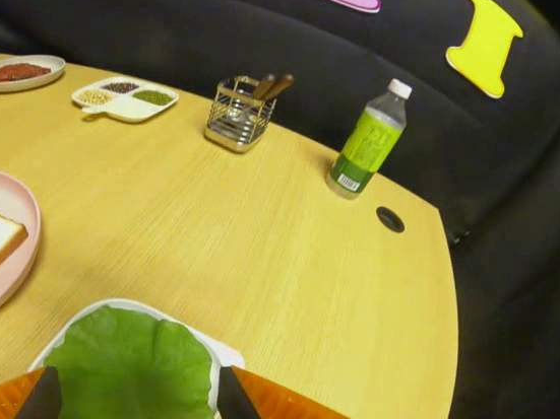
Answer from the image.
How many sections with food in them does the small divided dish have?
The divided dish has three filled sections.
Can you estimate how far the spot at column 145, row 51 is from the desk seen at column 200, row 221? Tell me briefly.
51.5 cm or so.
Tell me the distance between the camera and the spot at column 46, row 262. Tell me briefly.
Roughly 23.9 cm from the viewpoint.
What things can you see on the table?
There is a bottle with a green label, a metal wire basket holding utensils, a divided dish of seasonings, a plate with reddish food, a pink plate with bread, and a white dish with green leaves.
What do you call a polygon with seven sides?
A heptagon
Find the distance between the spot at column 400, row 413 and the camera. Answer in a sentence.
It's roughly 26.2 cm from the lens.
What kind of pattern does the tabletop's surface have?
A light wood grain
